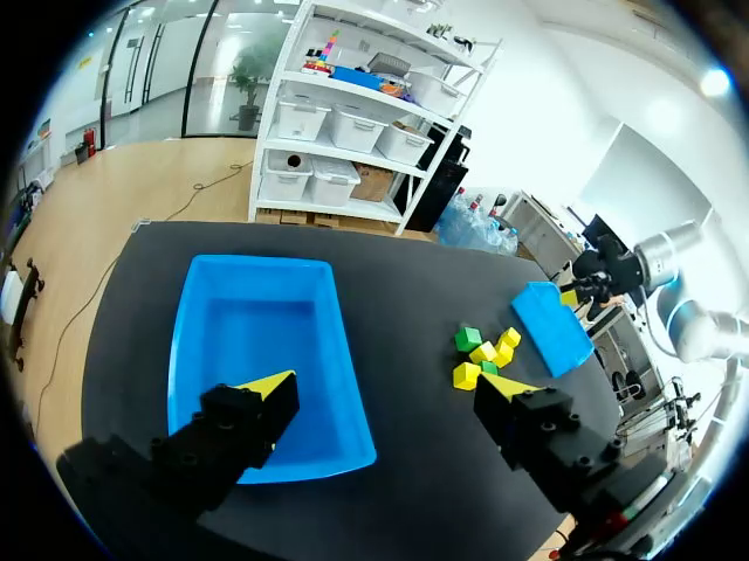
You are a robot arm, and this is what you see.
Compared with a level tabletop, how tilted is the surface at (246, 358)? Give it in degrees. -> 0 deg.
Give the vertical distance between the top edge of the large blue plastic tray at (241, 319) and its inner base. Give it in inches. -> 2.7 in.
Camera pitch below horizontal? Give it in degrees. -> 42 deg.
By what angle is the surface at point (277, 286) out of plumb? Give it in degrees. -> 2 deg.
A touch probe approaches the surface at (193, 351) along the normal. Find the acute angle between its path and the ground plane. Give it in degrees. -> 5 deg.
